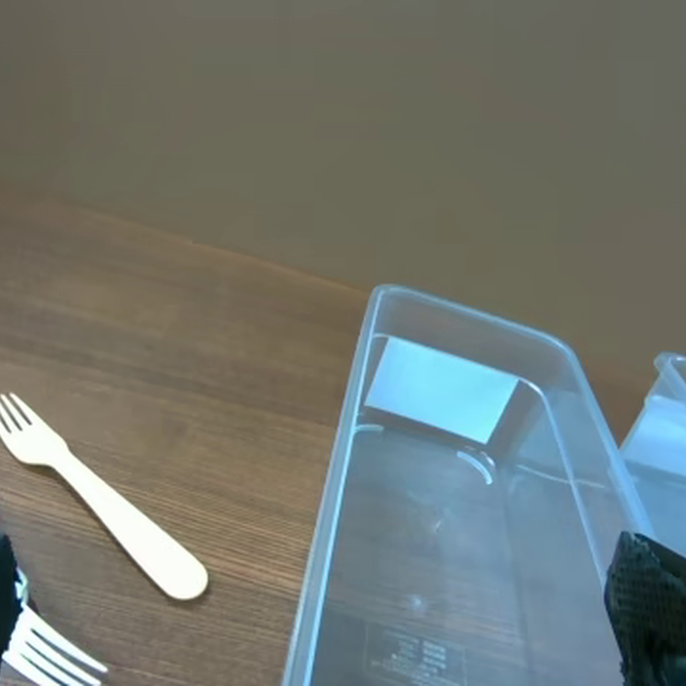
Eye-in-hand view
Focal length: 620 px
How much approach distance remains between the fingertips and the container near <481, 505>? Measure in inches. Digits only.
9.3
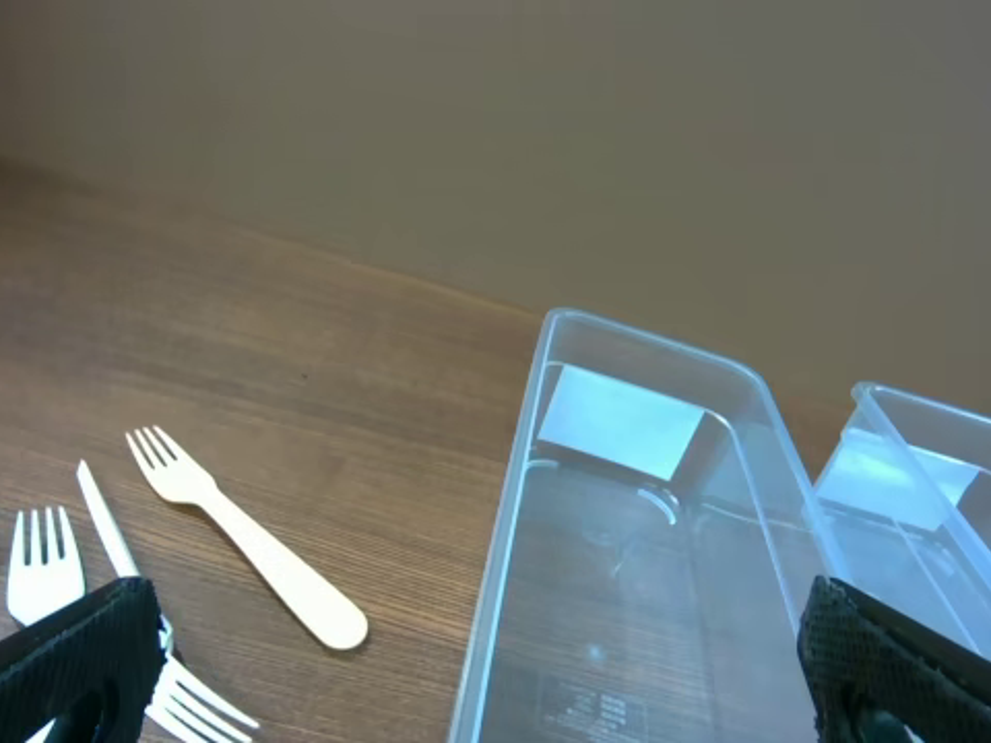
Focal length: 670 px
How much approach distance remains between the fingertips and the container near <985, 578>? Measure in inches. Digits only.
6.3
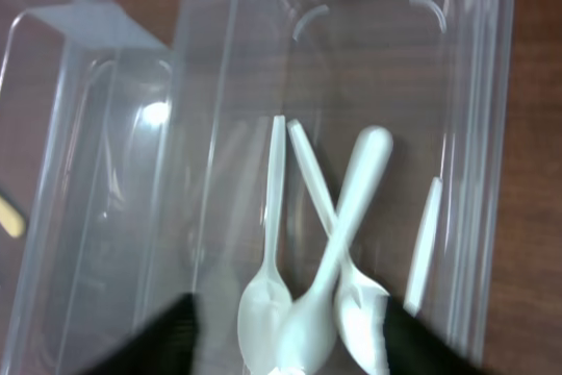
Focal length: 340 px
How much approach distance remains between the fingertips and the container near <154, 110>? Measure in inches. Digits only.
8.4
